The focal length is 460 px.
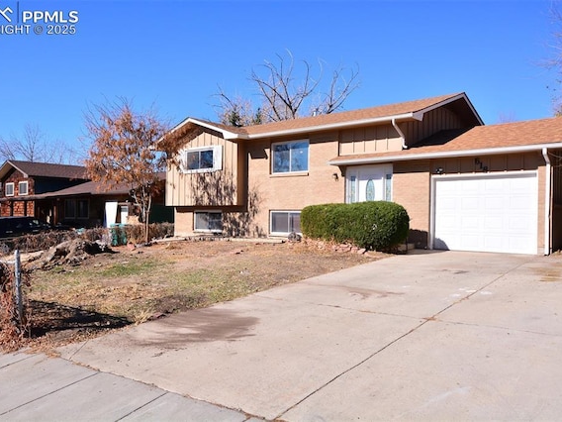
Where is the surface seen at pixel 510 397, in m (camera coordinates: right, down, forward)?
(1.91, 1.56, 3.89)

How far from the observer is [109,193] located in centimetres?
2804

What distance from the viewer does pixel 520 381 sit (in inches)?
165

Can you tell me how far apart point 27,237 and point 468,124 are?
19.0m

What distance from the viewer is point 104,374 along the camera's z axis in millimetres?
4844

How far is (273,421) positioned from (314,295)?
14.8ft

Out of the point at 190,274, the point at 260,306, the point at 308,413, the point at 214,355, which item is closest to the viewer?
the point at 308,413

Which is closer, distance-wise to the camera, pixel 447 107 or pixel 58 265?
pixel 58 265

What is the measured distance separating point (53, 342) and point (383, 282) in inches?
234

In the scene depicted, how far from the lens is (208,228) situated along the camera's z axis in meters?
21.8

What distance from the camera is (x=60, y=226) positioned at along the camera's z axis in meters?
25.2

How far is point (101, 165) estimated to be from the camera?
1915 cm

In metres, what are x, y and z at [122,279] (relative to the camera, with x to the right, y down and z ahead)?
(-3.60, 1.56, 10.38)

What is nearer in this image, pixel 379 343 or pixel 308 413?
pixel 308 413

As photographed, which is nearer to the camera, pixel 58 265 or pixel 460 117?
pixel 58 265

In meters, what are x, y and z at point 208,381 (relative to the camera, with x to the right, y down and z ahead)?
(-0.72, 1.68, 4.52)

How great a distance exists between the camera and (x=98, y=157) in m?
19.0

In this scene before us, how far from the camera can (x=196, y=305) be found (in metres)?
7.66

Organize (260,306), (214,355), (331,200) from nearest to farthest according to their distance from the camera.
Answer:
(214,355), (260,306), (331,200)

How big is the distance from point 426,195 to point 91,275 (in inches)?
399

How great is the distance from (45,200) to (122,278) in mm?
28997

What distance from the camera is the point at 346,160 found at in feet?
52.8

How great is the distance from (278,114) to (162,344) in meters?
35.2
